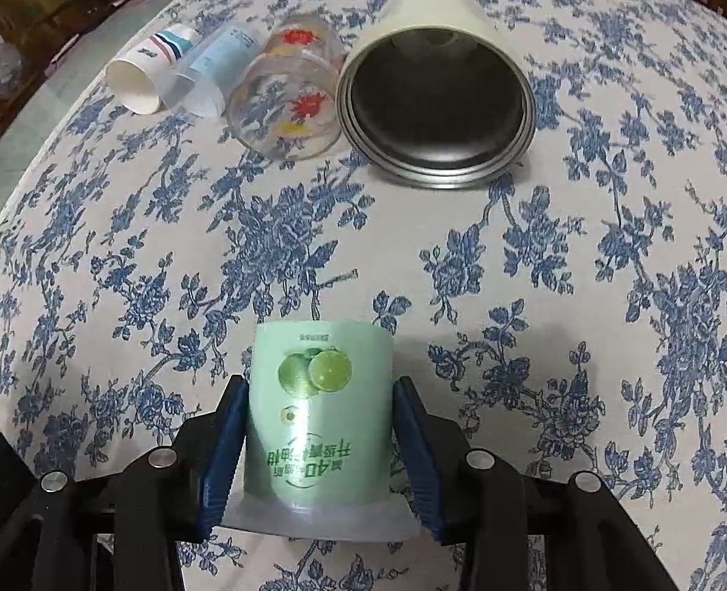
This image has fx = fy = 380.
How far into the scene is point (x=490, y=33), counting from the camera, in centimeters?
12.1 cm

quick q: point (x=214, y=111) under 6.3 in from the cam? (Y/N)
N

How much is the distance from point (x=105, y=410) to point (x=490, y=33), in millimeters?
273 mm

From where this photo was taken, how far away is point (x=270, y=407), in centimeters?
9.9 cm

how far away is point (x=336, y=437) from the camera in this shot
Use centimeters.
9.6 cm

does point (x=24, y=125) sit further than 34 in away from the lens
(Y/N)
N

